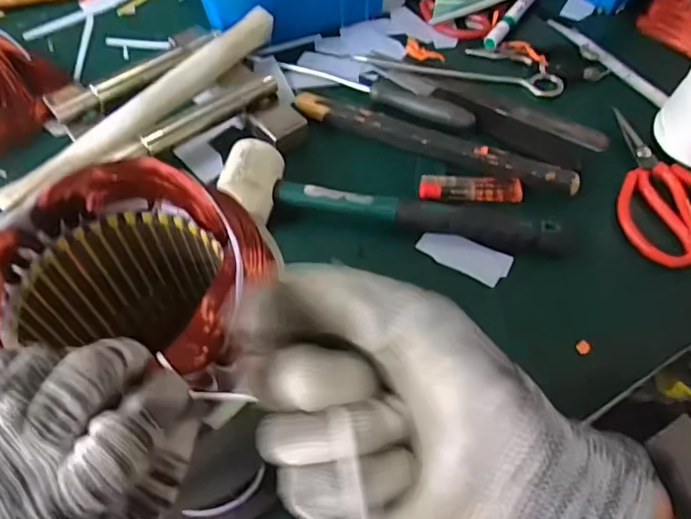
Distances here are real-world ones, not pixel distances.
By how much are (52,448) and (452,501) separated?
0.422 feet

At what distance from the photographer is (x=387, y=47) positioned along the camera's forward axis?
22.92 inches

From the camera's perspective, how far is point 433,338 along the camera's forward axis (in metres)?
0.169

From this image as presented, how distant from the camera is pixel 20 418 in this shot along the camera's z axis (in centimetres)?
18.4

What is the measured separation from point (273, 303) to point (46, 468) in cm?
8.9

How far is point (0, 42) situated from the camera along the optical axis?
0.569 metres

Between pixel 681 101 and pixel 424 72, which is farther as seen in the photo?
pixel 424 72

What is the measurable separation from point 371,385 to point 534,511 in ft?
0.202

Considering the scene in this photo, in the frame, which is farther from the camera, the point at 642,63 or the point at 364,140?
the point at 642,63

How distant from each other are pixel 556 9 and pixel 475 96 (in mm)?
168

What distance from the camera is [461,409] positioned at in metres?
0.165

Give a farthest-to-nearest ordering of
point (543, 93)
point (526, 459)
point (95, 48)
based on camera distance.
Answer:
point (95, 48), point (543, 93), point (526, 459)

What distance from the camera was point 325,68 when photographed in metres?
0.572

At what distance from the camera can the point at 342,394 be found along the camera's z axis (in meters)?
0.180

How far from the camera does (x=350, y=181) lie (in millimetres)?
475

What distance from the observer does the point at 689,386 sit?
0.791m

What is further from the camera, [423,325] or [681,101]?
[681,101]

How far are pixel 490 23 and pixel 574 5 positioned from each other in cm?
10.0

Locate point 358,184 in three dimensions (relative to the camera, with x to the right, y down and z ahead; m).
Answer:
(0.011, -0.065, 0.473)

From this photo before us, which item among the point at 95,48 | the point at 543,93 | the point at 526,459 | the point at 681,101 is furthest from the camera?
the point at 95,48

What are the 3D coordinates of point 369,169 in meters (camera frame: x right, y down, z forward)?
(0.022, -0.080, 0.481)

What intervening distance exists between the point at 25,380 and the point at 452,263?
32.2 centimetres

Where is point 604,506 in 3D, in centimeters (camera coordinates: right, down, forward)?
(7.9, 7.5, 16.6)
